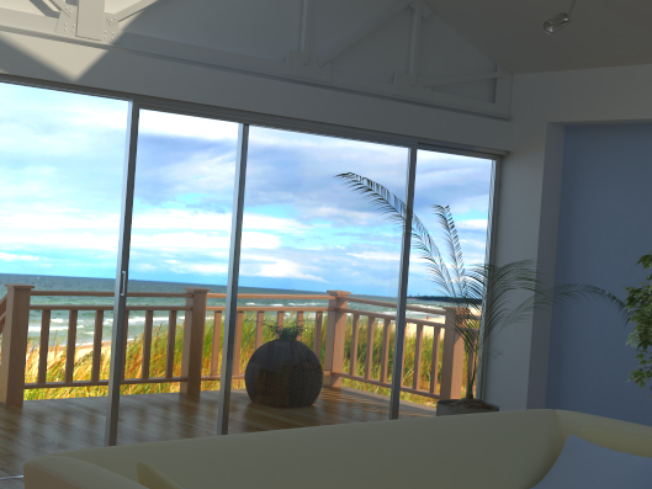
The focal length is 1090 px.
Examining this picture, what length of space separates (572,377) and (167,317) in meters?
2.91

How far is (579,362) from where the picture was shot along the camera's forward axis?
7.37 metres

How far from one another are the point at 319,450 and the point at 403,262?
11.4 feet

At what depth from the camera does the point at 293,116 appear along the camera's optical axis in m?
6.50

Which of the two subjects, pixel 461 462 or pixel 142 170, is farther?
pixel 142 170

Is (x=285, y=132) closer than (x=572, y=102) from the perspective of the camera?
Yes

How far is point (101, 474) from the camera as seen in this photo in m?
3.06

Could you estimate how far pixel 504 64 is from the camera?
761 cm

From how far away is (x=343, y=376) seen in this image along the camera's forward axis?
6.94 m

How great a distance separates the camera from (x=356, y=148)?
690cm

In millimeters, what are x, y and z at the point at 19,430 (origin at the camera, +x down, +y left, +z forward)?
(1132, 1855, 6872)

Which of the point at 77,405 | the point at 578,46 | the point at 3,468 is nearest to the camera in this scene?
the point at 3,468

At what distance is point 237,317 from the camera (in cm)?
643

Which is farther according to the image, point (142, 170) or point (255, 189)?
point (255, 189)

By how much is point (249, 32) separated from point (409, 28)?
1.26 metres

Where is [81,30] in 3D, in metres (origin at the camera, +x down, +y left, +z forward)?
(-1.09, 1.24, 5.72)

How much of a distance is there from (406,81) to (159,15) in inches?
69.7

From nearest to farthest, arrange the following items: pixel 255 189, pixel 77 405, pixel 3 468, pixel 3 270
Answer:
pixel 3 468 < pixel 255 189 < pixel 77 405 < pixel 3 270

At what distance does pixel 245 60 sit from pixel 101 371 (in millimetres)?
6969

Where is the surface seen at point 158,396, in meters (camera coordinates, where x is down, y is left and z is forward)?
(0.84, 0.92, 6.15)

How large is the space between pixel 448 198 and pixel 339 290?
1.14 metres

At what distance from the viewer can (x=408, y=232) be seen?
718cm

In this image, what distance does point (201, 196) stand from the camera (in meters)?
6.24
